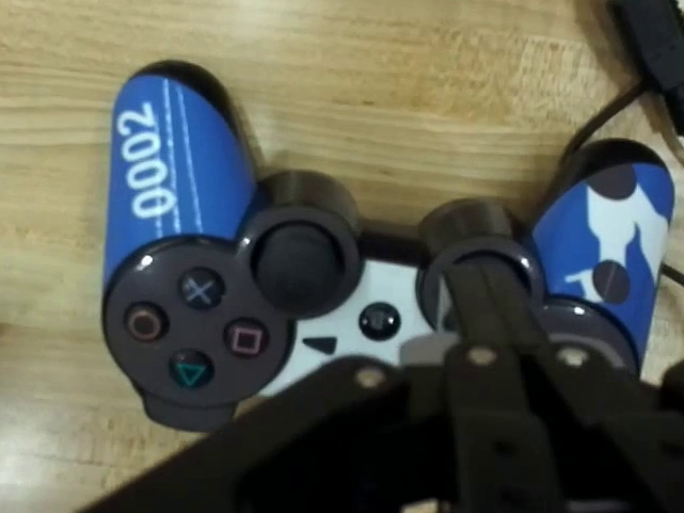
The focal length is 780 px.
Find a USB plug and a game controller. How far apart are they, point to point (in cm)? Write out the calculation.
USB plug: at (647, 11), depth ≈ 21.1 cm
Game controller: at (263, 286), depth ≈ 18.6 cm
Difference in the image plane ≈ 12.4 cm
Depth difference = 21.1 - 18.6 = 2.5 cm
Total distance = sqrt(difference in the image plane^2 + depth difference^2) = sqrt(12.4^2 + 2.5^2) = 12.6 cm
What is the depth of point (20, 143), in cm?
22.9
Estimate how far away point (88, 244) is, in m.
0.237
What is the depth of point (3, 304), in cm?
24.0
